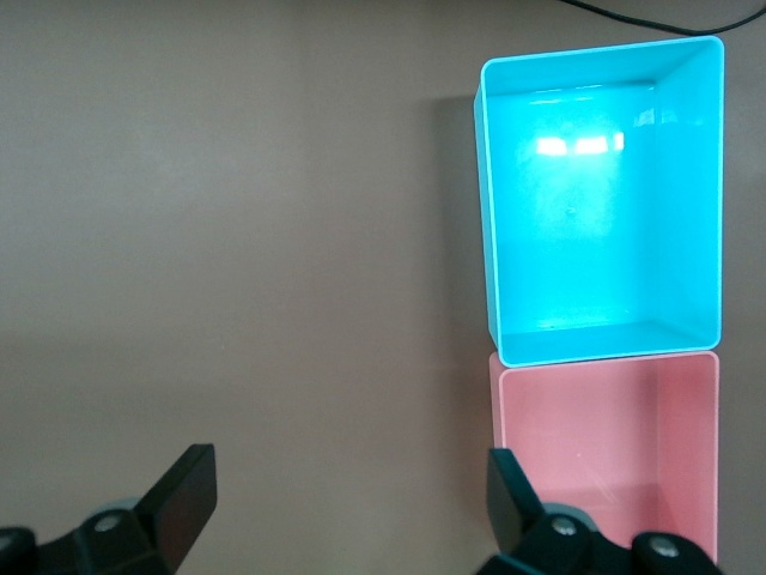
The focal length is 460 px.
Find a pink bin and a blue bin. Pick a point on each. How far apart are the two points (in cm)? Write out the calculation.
Pink bin: pixel (613, 437), depth ≈ 62.3 cm
Blue bin: pixel (600, 140), depth ≈ 56.9 cm
Offset across the image ≈ 38.7 cm
Depth offset = 62.3 - 56.9 = 5.4 cm
Total distance = sqrt(offset across the image^2 + depth offset^2) = sqrt(38.7^2 + 5.4^2) = 39.1 cm
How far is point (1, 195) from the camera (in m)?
0.59
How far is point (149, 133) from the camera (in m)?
0.57
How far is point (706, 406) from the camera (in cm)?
52.6
